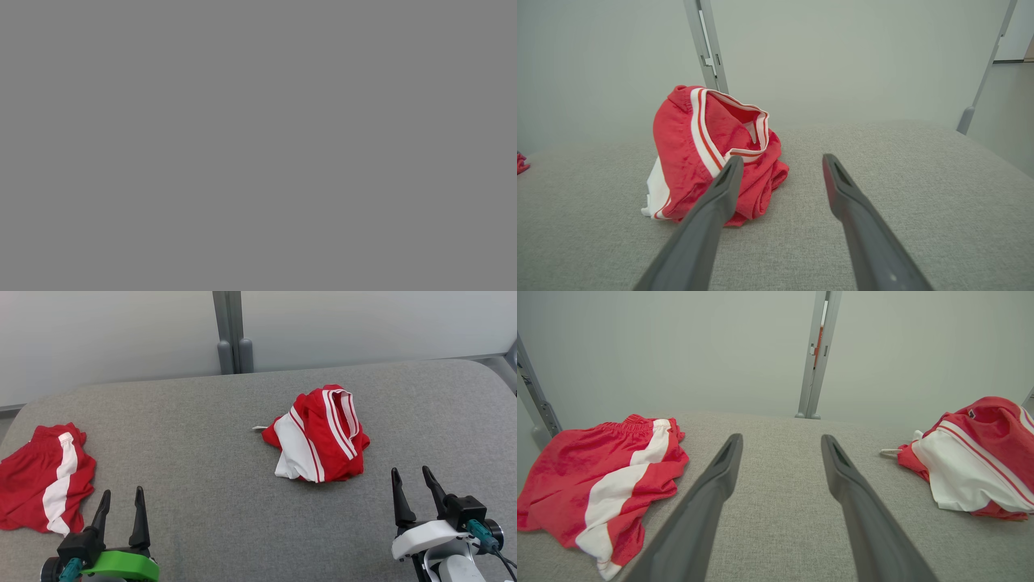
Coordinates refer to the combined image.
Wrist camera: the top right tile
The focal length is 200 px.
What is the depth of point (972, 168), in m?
0.284
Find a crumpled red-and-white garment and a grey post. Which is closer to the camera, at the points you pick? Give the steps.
Crumpled red-and-white garment: at (691, 145), depth ≈ 18.6 cm
Grey post: at (709, 48), depth ≈ 66.5 cm
Depths: 18.6 < 66.5
Closer to the camera: crumpled red-and-white garment
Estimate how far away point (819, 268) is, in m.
0.181
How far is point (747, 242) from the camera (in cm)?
20.7
